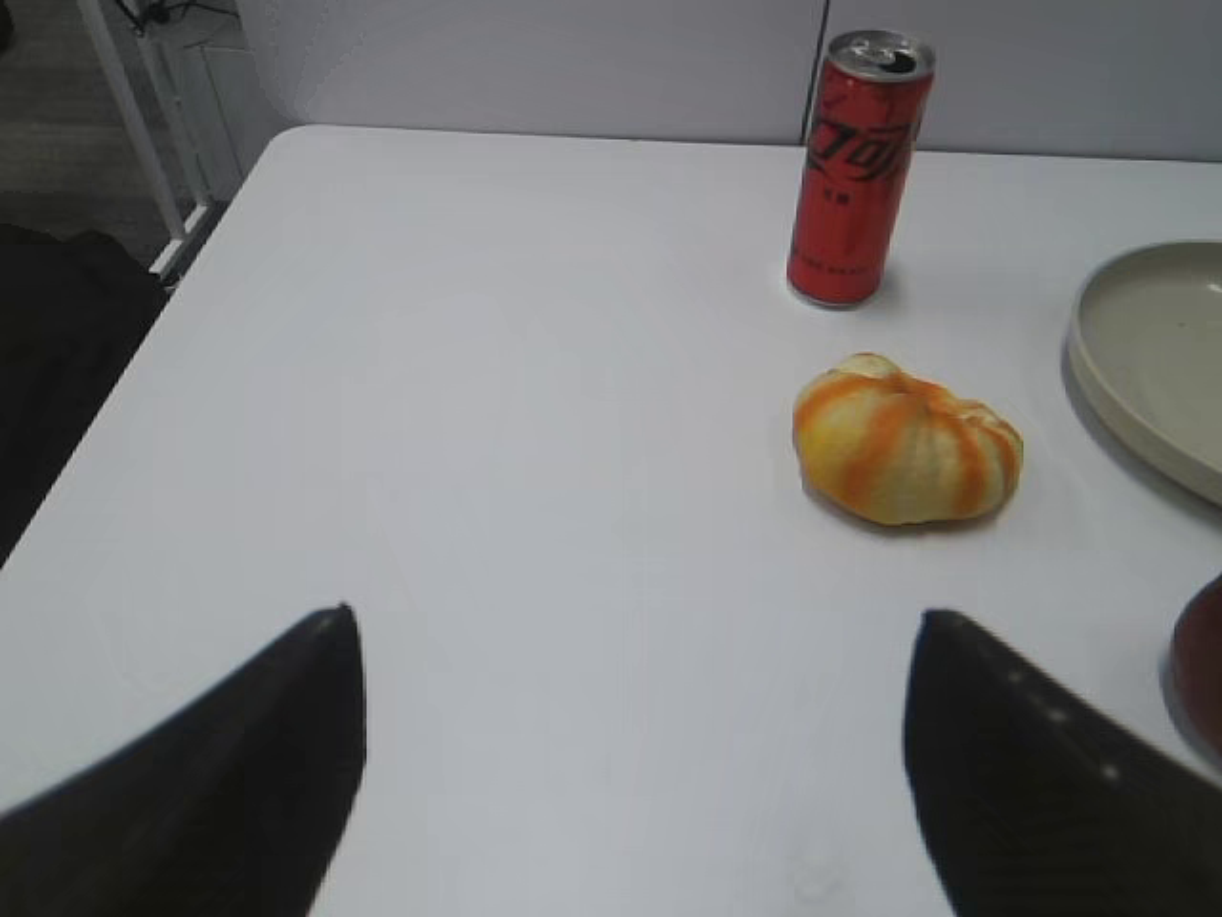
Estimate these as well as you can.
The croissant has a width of 10 centimeters.
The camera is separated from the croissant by 40 centimeters.
